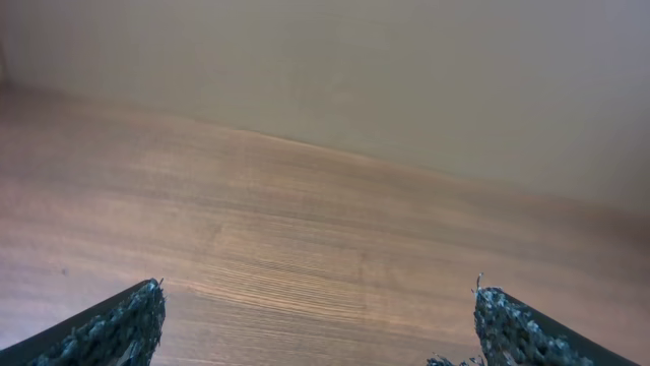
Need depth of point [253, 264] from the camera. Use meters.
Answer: Roughly 0.332 m from the viewpoint.
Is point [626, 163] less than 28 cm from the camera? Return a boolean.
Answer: false
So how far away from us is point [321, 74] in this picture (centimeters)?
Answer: 56.7 cm from the camera.
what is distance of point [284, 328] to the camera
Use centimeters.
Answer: I'd say 27.8 cm.
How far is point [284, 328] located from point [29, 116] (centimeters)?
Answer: Straight line: 51.1 cm.
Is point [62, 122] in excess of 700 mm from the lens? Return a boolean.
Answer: false
